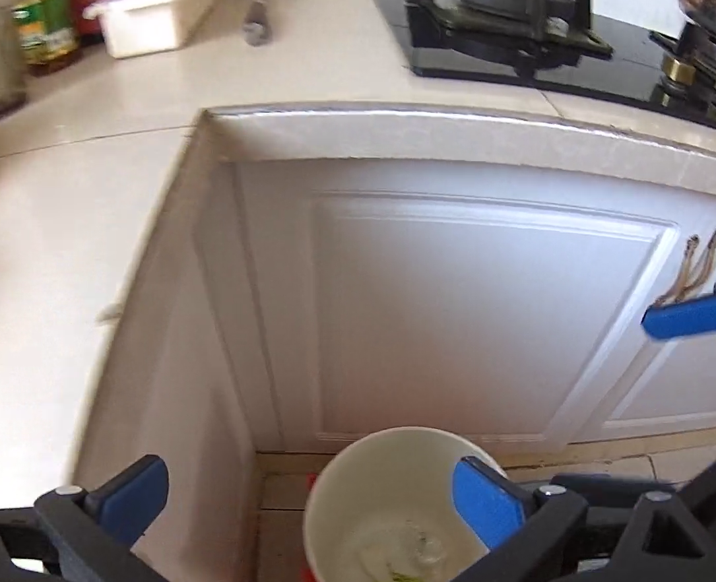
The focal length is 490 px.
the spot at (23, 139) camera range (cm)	34.9
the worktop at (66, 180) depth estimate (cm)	29.6
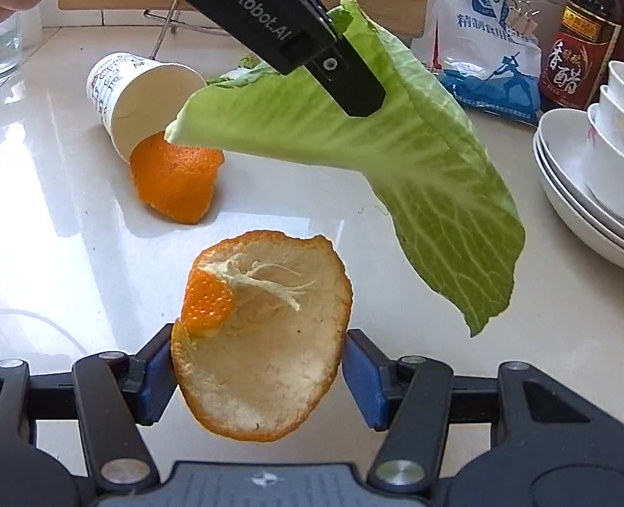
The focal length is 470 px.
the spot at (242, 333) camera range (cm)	12.6
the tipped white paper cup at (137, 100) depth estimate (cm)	25.7
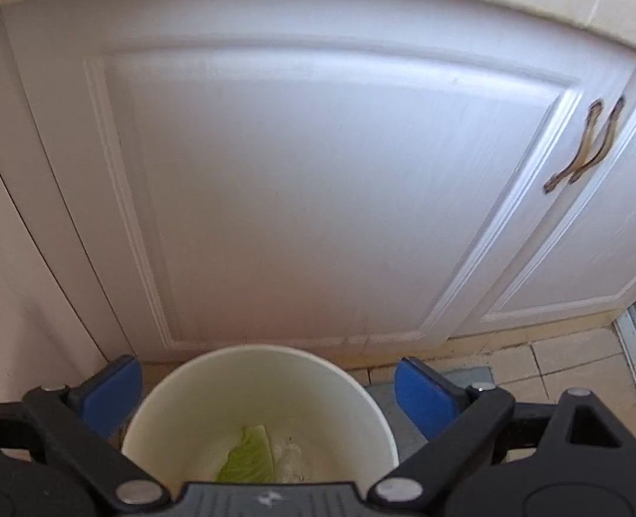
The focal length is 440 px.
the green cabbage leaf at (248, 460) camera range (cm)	53.3
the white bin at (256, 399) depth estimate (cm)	48.2
